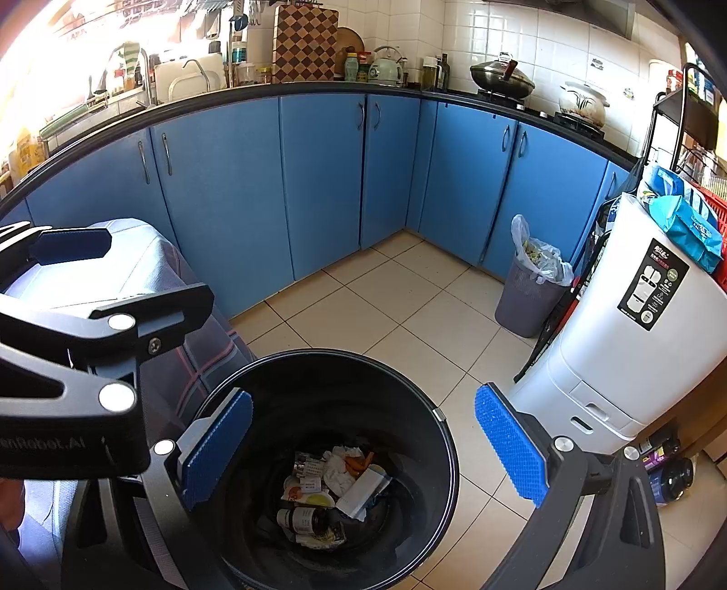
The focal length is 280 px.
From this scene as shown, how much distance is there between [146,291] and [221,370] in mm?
140

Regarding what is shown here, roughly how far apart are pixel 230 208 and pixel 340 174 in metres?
0.430

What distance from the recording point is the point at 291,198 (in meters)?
0.859

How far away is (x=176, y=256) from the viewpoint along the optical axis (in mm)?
320

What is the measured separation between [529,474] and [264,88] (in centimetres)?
88.8

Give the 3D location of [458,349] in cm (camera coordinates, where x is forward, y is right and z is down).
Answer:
(94.4, 33.7, 14.5)

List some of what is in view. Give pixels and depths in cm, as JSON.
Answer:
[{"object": "small dark bottle", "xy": [302, 520], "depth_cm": 29.1}]

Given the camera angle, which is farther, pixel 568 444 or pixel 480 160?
pixel 480 160

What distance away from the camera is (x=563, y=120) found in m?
0.783

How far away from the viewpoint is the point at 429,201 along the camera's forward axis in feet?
4.141

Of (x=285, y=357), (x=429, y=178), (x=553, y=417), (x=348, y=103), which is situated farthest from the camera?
(x=429, y=178)

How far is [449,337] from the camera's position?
986 mm

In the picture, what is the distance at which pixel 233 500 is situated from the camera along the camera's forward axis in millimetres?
259

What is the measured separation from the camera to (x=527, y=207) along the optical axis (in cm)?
93.1

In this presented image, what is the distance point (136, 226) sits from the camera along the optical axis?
0.295 meters

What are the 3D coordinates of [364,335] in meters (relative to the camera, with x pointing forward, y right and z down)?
(0.972, 0.003, 0.093)

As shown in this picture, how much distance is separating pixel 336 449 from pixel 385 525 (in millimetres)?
140

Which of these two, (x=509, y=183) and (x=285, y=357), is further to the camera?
(x=509, y=183)
